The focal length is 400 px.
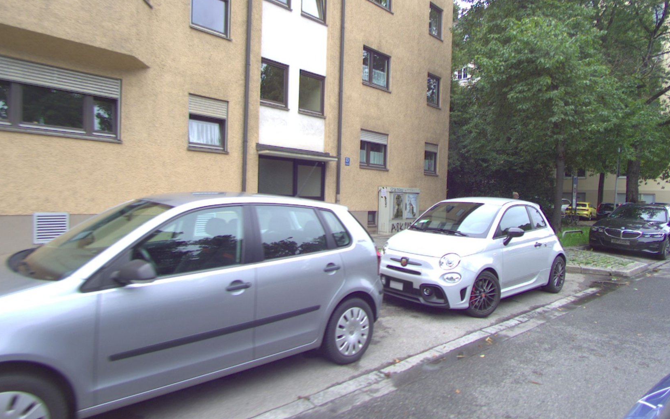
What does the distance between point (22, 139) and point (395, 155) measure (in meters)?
11.1

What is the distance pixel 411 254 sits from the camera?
17.2 feet

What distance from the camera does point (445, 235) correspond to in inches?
215

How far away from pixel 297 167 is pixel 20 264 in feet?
31.0

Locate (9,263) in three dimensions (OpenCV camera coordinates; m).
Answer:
(-2.17, 0.35, 2.65)

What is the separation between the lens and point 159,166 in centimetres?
891

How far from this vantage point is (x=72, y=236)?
331 cm

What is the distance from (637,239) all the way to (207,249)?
38.4ft

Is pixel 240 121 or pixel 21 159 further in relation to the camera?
pixel 240 121

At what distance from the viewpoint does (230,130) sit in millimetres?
10182

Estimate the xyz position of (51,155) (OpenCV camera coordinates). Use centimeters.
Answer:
(-537, -100, 752)

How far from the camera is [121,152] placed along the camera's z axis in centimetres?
836

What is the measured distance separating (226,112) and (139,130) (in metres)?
2.23

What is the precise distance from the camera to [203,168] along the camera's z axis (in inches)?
381

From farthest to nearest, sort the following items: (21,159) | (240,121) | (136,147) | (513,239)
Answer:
(240,121), (136,147), (21,159), (513,239)

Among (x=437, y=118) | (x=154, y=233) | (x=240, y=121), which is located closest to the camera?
(x=154, y=233)

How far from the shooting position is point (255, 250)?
175 inches

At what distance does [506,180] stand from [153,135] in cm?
1986

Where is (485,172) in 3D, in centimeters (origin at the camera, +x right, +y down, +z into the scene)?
(868, -205, 2330)

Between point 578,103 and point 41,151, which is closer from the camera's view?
point 41,151

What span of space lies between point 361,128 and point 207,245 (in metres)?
10.5

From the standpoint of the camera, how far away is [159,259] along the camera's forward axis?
3.83 metres

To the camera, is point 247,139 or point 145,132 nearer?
point 145,132
